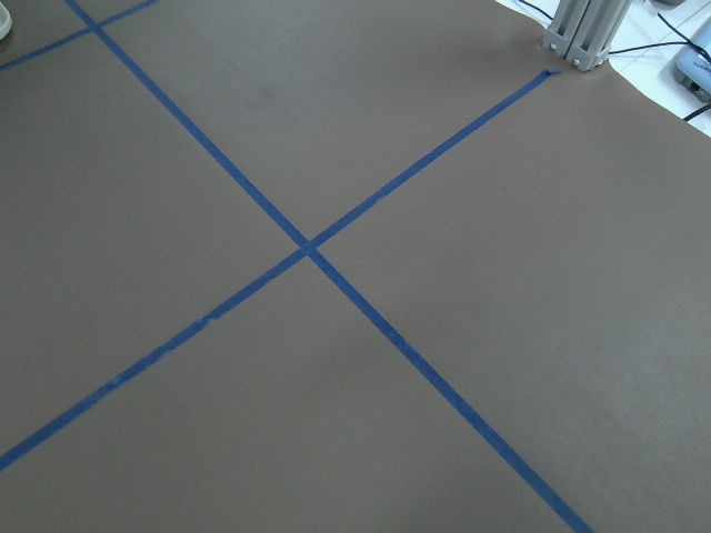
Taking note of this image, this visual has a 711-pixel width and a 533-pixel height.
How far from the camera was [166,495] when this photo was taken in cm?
35.5

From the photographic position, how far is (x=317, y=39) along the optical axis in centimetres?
59.5

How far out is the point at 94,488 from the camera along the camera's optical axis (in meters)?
0.36

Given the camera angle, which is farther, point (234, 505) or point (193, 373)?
point (193, 373)

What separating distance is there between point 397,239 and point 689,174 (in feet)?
0.99

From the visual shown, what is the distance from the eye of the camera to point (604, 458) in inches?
14.70

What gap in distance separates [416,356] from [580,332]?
13.8 centimetres

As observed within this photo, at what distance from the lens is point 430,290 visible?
43.7cm

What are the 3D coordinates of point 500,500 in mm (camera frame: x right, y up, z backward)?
(100, -164, -358)

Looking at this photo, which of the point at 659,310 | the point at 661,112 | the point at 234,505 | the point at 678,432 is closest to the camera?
the point at 234,505

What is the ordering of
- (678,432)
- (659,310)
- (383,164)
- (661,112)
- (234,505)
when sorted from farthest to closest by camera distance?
1. (661,112)
2. (383,164)
3. (659,310)
4. (678,432)
5. (234,505)

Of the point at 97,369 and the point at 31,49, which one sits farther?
the point at 31,49

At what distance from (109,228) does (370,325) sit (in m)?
0.25

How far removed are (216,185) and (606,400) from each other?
38.3cm

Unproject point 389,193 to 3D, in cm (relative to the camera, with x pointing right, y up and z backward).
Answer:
(3.1, 6.7, -48.7)

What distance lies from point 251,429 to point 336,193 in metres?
0.23

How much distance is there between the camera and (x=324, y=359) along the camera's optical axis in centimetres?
40.5

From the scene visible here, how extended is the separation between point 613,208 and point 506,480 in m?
0.27

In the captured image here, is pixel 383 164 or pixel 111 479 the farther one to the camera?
pixel 383 164

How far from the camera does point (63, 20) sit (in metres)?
0.60

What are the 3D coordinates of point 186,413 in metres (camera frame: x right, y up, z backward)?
(-0.127, -0.111, -0.383)

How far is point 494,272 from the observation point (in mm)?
447

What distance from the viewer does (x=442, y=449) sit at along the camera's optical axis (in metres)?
0.37
